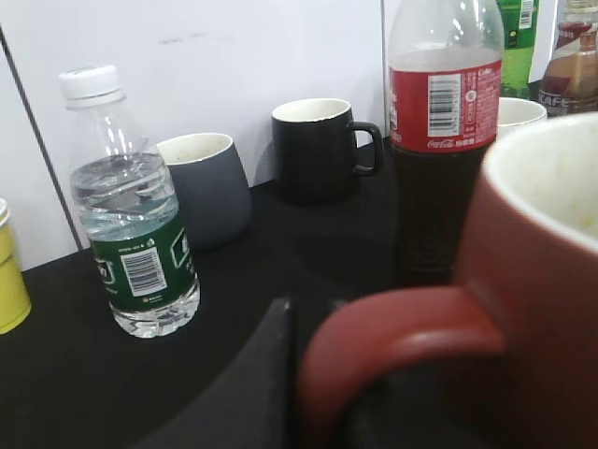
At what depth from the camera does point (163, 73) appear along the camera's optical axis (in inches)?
16.80

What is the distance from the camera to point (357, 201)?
43.6 centimetres

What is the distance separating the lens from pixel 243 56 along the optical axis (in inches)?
18.36

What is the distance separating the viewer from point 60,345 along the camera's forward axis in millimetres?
304

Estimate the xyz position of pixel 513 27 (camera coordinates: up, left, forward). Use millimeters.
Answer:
(221, -261, 565)

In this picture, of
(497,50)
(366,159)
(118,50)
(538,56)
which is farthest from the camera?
(538,56)

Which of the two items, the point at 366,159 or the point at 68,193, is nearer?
the point at 68,193

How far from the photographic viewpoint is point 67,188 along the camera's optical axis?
1.329 ft

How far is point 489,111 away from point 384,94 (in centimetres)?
36.0

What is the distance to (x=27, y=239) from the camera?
39.7 centimetres

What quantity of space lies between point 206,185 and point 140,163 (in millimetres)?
99

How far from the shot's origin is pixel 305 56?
1.663ft

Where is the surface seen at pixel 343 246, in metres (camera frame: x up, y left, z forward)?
(-0.030, -0.035, 0.369)

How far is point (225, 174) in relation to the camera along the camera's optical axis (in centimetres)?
37.7

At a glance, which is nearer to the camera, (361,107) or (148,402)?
(148,402)

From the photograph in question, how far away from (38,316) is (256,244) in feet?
0.552

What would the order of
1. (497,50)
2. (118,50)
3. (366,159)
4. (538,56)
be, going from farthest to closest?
(538,56) → (366,159) → (118,50) → (497,50)

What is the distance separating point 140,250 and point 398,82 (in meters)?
0.176

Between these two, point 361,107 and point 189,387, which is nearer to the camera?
point 189,387

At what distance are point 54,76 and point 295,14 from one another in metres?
0.244

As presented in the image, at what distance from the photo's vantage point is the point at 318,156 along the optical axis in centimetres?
43.0

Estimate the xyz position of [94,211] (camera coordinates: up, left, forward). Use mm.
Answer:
(-2, 117, 264)

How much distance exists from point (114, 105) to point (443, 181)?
0.191 metres
